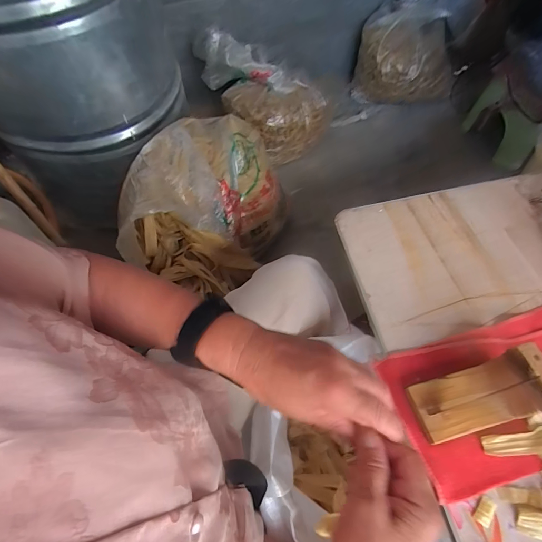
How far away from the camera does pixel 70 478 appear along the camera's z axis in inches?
5.57

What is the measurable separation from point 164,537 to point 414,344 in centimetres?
32.7

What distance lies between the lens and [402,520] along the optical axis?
193 mm

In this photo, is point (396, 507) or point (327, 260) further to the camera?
point (327, 260)

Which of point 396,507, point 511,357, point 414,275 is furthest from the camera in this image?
point 414,275

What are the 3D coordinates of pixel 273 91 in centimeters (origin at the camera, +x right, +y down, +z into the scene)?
(1.0, -61.3, 121.0)

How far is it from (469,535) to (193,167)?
31.93 inches

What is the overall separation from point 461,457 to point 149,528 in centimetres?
30.4

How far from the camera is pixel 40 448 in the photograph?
0.457ft

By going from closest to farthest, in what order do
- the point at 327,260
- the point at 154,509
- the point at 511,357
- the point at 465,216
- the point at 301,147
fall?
the point at 154,509 → the point at 511,357 → the point at 465,216 → the point at 327,260 → the point at 301,147

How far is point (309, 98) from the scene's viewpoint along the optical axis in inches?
47.10

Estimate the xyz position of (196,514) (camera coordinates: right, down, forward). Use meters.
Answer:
(-0.048, 0.158, 0.189)

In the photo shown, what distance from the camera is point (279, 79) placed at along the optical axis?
121.4cm

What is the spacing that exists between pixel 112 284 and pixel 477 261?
45.5 cm

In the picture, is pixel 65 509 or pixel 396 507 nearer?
pixel 65 509

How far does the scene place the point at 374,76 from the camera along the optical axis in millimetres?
1432

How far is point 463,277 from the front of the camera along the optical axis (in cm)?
43.2

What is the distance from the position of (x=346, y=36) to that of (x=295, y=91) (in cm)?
40.4

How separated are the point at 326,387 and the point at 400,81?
5.036 feet

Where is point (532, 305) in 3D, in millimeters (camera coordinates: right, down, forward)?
(329, 47, 401)

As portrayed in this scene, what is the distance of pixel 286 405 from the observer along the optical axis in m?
0.241

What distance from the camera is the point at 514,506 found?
0.284m

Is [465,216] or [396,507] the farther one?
[465,216]
